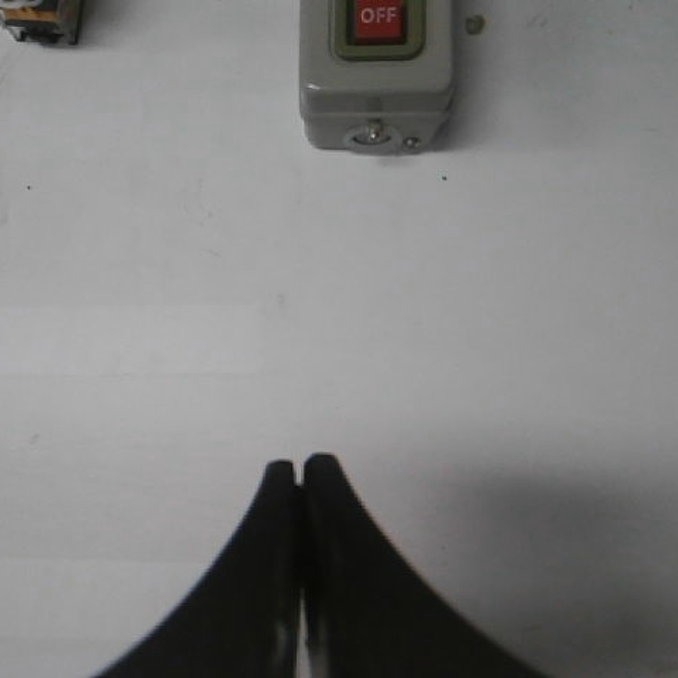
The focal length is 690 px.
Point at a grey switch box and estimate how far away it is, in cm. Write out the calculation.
Pixel: (377, 69)
Edges: (300, 76), (452, 76)
Size in pixels = 452 − 300 = 152 px
Real size ≈ 5.6 cm
Depth = focal length × real size ÷ size in pixels = 690 × 5.6 ÷ 152 = 25.4 cm
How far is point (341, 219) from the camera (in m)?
0.300
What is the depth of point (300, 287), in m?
0.295
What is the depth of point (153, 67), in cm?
31.8
